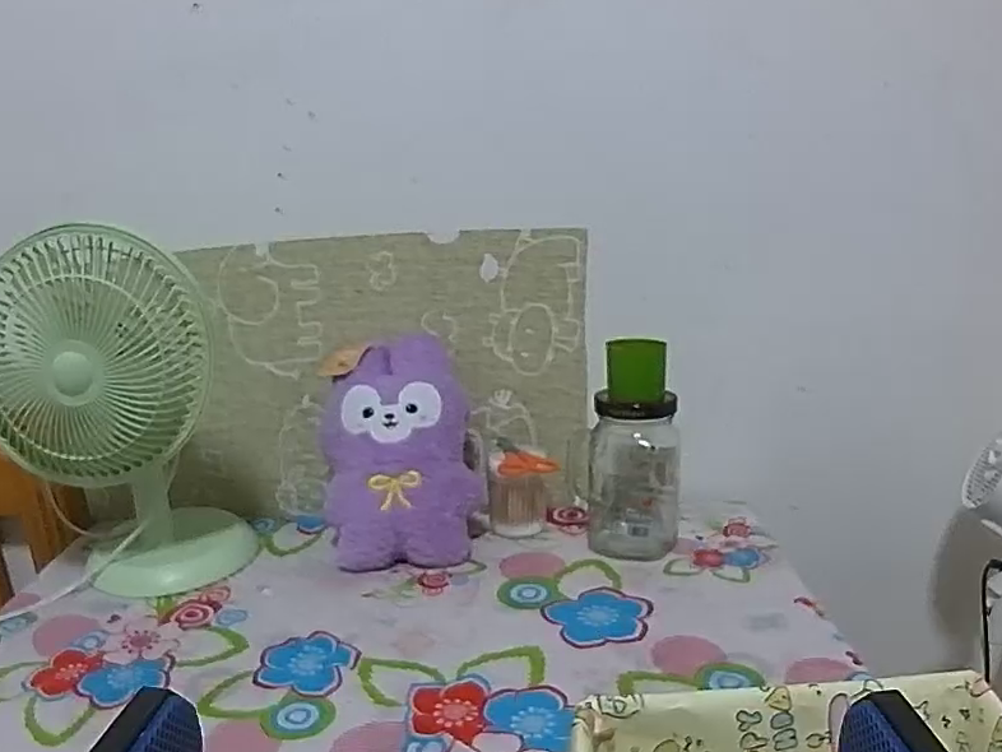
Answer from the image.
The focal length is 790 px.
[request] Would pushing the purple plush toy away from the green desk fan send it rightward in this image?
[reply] yes
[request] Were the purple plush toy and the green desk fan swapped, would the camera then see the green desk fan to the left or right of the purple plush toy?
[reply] right
